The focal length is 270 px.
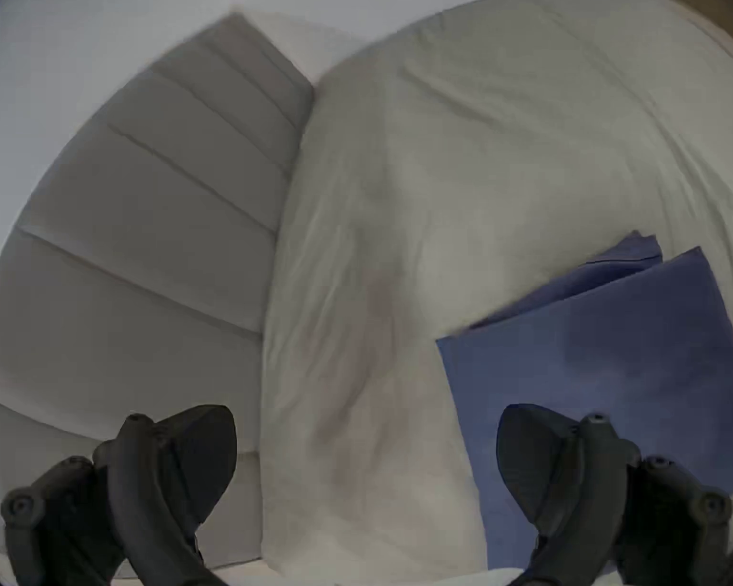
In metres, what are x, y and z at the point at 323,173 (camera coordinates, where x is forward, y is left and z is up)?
(0.468, 0.080, 0.221)

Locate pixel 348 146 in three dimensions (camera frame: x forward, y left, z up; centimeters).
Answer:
(46.0, 3.4, 27.6)

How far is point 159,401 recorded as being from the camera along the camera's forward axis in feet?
0.71

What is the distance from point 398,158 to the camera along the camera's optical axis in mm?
359

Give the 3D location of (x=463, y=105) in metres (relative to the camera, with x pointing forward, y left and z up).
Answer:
(0.326, -0.146, 0.280)

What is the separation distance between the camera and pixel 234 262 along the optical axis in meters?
0.35

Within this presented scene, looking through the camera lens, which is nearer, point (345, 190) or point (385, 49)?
point (345, 190)

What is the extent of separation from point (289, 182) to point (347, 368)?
0.38m

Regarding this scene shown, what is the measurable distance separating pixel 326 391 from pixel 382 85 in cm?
63.1

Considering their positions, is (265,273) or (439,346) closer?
(439,346)

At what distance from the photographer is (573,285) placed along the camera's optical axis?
7.07 inches

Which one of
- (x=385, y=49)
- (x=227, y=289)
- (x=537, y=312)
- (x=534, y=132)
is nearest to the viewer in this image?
(x=537, y=312)

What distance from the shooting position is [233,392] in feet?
0.99

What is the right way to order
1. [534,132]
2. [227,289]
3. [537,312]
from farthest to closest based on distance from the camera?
[227,289]
[534,132]
[537,312]

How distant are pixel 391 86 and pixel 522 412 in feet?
2.07

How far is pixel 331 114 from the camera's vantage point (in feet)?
1.93

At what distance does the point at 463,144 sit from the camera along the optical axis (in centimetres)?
29.9

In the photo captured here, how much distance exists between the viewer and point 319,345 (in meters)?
0.31

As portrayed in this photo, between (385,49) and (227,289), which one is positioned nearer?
(227,289)

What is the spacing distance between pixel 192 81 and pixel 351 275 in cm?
46.3

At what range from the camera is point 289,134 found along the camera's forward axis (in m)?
0.52

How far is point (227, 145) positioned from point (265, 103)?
19.9 cm

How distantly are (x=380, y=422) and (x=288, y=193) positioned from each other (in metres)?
0.41
